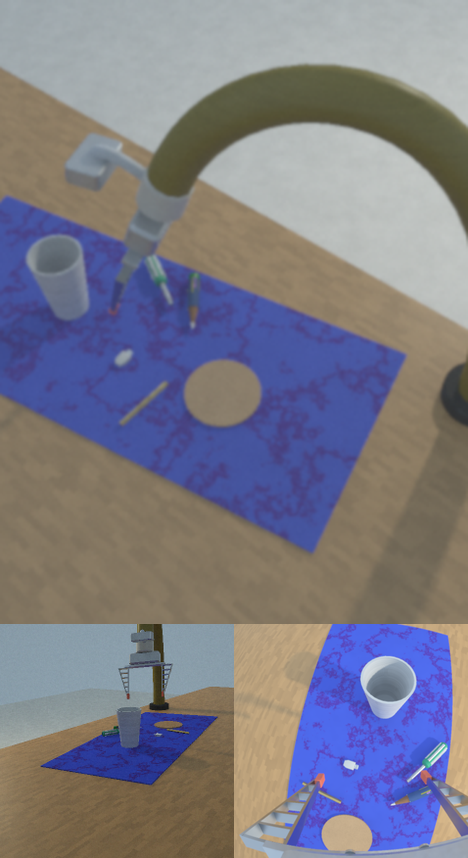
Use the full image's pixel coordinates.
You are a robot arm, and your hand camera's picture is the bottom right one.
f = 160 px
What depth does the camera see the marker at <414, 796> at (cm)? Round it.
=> Somewhere near 25 cm.
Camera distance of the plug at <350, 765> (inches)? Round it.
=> About 11 in from the camera.
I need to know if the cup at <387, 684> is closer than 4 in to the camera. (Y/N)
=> N.
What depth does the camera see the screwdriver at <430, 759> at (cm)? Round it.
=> I'd estimate 26 cm.
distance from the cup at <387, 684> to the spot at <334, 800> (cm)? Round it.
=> That's roughly 23 cm.
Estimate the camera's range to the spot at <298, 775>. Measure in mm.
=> About 307 mm from the camera.
